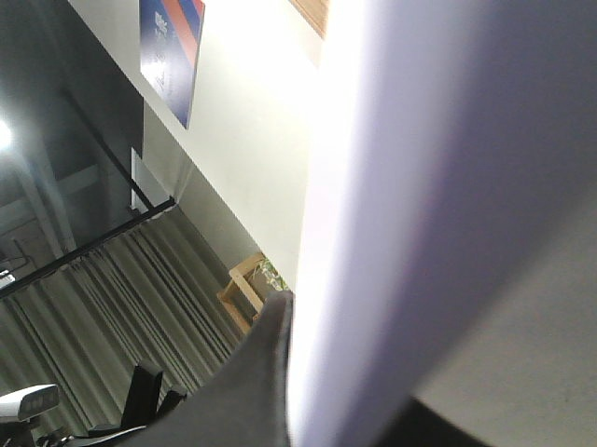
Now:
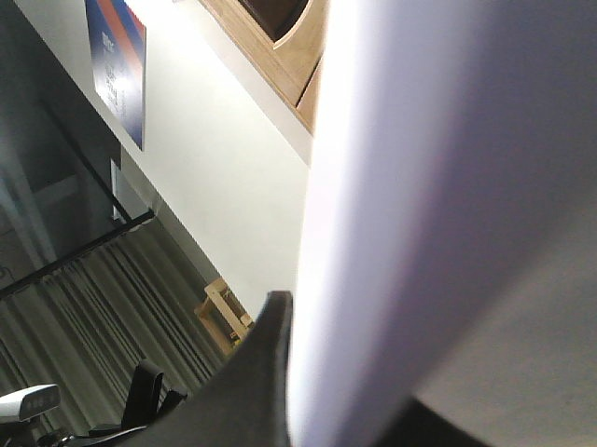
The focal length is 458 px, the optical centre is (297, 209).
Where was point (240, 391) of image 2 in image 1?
on the gripper
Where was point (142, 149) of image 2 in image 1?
[186, 127]
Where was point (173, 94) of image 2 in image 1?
[229, 69]
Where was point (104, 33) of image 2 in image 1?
[157, 13]
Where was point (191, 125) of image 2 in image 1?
[245, 98]
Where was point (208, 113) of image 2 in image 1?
[265, 85]
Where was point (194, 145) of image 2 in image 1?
[246, 119]
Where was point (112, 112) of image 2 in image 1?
[157, 92]
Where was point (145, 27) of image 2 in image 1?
[203, 4]
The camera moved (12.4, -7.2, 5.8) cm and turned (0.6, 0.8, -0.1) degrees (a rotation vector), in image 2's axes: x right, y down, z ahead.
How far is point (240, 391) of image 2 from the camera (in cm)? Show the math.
Match in image 1: it moves with the camera, so can't triangulate
Estimated depth ~ 7.6 cm
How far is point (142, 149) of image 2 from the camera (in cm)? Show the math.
Match in image 1: (186, 127)
Lens distortion: small
With the camera's turn undone = (186, 127) rotated by (-0.6, -0.8, 0.1) degrees = (180, 131)
Parallax in x = 180 - 142 = 38 px
Pixels from centre = 180 - 297 = -117 px
Depth = (focal length * move right - pixels from centre * move ahead) / parallax = (458 * 12.4 - (-117) * 5.8) / 38 = (5679.2 - (-678.6)) / 38 = 6357.8 / 38 = 167.3 cm
